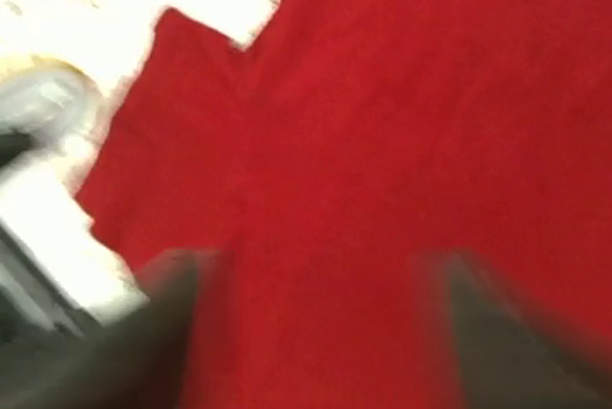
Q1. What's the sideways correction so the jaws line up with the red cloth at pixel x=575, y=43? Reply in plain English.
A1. The arm's lateral step to align the jaws with the red cloth at pixel x=575, y=43 is 12.0 cm right.

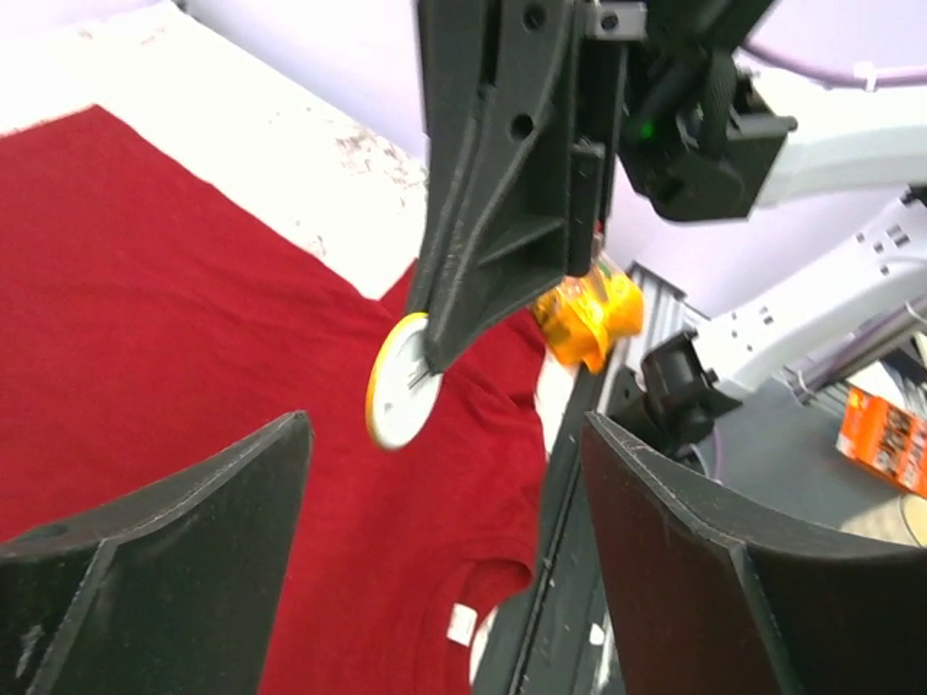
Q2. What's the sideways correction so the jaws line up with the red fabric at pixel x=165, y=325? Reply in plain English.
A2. The arm's lateral step to align the jaws with the red fabric at pixel x=165, y=325 is 25.1 cm left.

